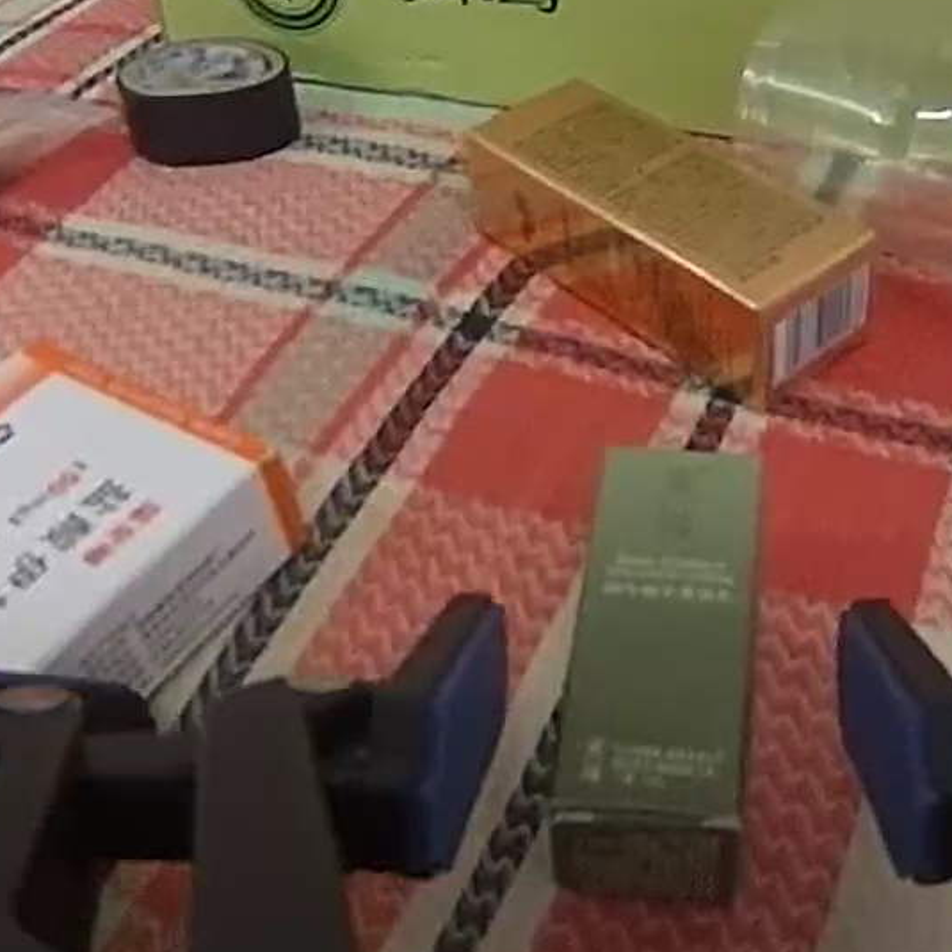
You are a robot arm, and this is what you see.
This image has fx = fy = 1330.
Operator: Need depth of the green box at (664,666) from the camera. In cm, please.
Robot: ~15 cm
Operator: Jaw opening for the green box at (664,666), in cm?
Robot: ~2 cm
